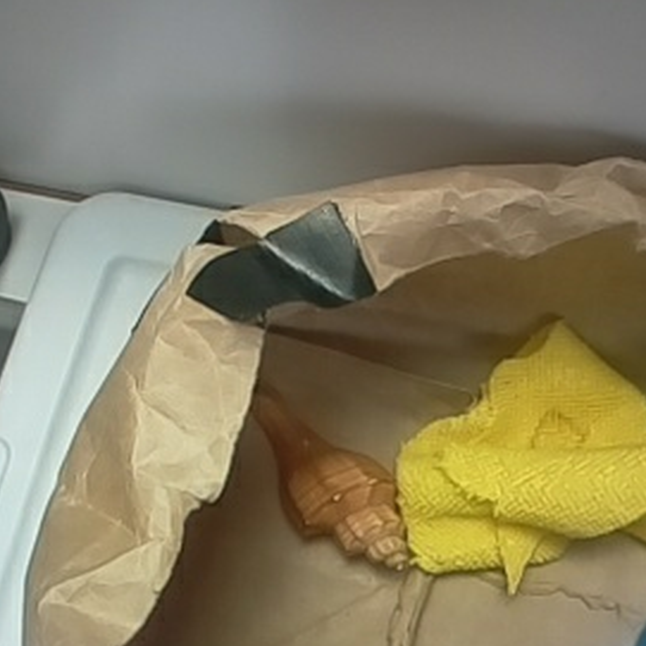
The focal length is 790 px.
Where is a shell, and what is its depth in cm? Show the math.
Pixel: (330, 487)
Edge pixels: (298, 527), (351, 451)
Apparent span = √((351 - 298)² + (527 - 451)²) = 93 px
Real span ≈ 3.0 cm
Distance from the camera = focal length × real span / apparent span = 790 × 3.0 / 93 = 25.5 cm
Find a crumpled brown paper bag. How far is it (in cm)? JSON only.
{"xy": [153, 537], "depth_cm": 16.5}
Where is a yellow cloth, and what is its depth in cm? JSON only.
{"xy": [642, 487], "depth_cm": 22.4}
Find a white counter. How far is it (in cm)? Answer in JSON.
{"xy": [70, 337], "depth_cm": 30.2}
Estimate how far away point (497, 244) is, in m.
0.182
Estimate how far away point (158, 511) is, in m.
0.167
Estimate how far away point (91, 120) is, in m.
0.267
